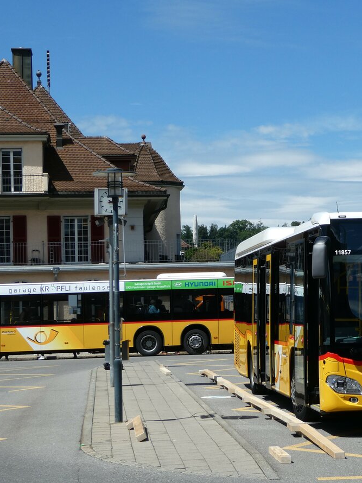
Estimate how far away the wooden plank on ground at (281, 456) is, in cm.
945.3
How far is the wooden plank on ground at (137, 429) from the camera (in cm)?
1185.2
